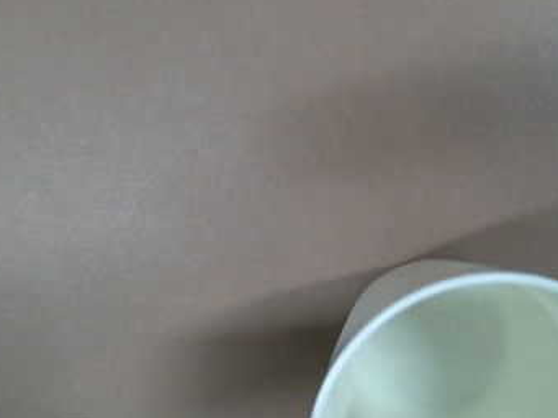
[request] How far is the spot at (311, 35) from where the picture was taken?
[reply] 20.2 centimeters
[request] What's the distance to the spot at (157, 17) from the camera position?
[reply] 20.6 centimeters
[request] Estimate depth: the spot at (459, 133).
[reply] 20.1 centimeters
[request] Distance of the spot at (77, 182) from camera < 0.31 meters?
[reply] yes
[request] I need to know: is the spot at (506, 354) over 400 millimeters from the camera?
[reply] no
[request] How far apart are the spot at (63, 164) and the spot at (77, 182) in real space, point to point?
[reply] 0.8 centimeters
